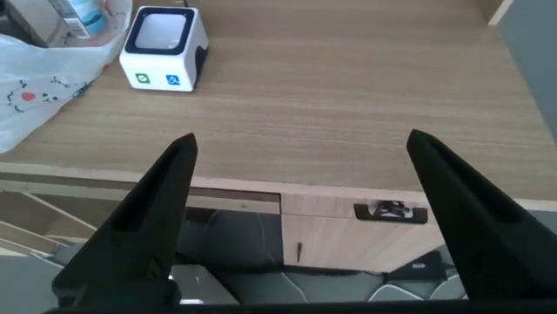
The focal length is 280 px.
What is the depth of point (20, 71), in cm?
34.5
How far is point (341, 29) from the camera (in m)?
0.509
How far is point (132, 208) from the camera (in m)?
0.081
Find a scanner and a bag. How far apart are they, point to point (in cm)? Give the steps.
Scanner: at (164, 58), depth ≈ 38.7 cm
Bag: at (39, 87), depth ≈ 37.4 cm
Gap across the image ≈ 16.7 cm
Depth gap = 38.7 − 37.4 = 1.3 cm
Straight-line distance = √(gap across the image² + depth gap²) = √(16.7² + 1.3²) = 16.8 cm
